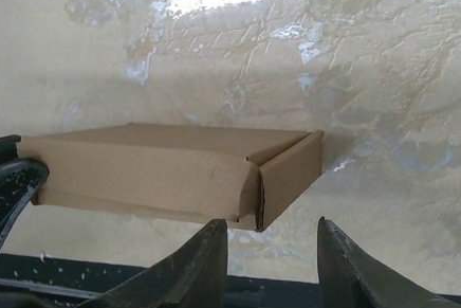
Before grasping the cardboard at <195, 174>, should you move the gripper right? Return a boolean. false
